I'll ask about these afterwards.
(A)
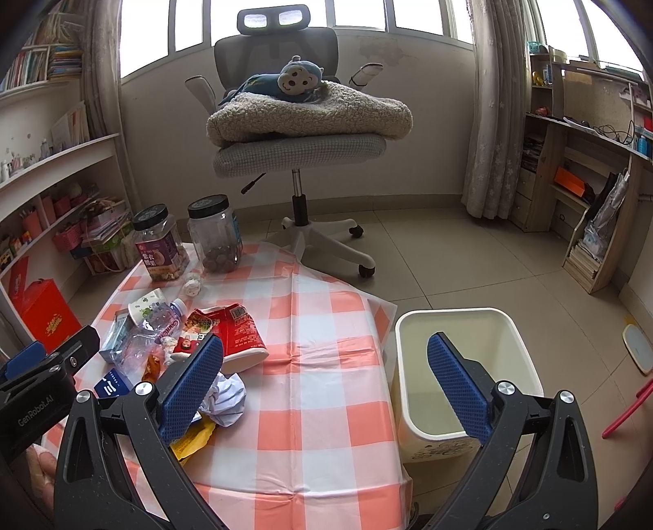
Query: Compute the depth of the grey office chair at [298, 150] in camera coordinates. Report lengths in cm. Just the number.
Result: 54
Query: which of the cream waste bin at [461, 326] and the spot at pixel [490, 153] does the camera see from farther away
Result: spot at pixel [490, 153]
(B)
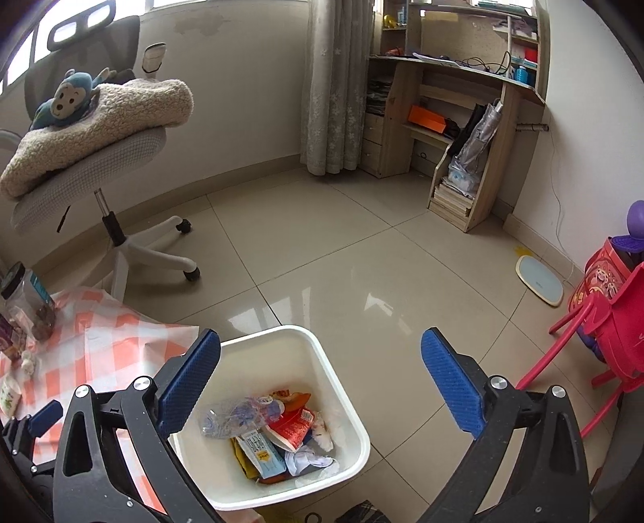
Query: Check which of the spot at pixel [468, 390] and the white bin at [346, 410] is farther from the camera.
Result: white bin at [346, 410]
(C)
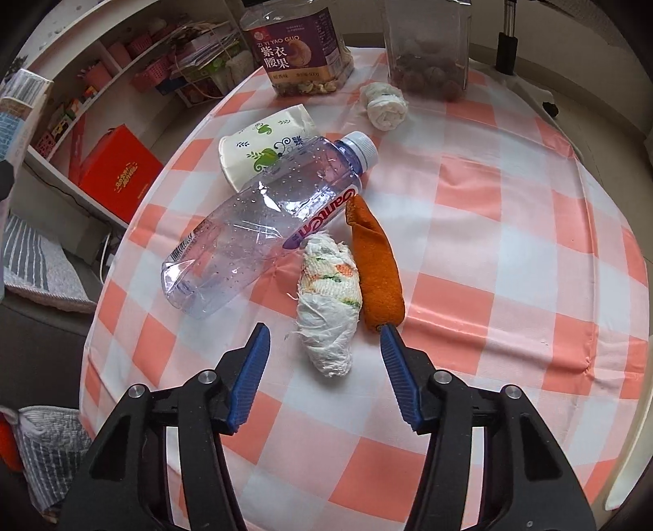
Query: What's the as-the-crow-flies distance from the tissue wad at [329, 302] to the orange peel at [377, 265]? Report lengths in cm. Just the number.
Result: 4
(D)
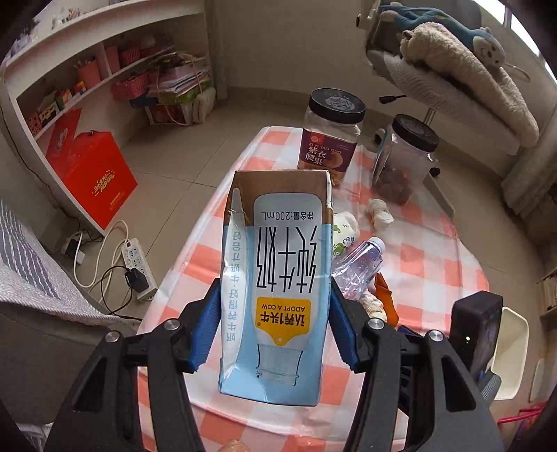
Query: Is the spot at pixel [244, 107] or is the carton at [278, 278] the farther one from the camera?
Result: spot at pixel [244, 107]
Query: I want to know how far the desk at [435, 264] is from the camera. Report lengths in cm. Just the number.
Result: 32
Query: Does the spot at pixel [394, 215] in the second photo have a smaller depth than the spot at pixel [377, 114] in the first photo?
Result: No.
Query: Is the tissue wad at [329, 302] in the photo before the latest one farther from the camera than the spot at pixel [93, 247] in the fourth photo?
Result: No.
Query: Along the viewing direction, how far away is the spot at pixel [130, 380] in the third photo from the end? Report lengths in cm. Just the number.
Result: 25
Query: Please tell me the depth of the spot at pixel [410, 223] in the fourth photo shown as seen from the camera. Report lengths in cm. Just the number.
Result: 36
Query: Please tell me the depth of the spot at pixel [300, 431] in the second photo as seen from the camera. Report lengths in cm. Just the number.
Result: 37
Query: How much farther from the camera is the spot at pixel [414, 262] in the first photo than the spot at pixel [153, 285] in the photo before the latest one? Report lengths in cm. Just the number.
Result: 77
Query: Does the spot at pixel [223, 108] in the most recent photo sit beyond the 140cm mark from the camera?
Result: No.
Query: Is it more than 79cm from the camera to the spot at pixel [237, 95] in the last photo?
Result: Yes.
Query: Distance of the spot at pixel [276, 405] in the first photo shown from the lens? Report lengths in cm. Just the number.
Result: 29
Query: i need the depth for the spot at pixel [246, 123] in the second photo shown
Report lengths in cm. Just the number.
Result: 111
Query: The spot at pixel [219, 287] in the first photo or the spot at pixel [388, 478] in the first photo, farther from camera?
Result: spot at pixel [219, 287] in the first photo
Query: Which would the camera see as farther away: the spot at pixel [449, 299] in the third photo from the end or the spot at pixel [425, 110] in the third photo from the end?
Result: spot at pixel [425, 110] in the third photo from the end
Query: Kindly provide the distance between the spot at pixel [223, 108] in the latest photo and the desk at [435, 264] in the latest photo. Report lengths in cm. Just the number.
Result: 127
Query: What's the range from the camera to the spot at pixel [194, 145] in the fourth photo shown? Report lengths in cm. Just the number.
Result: 91
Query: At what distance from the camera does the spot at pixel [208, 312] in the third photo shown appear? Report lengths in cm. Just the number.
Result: 17
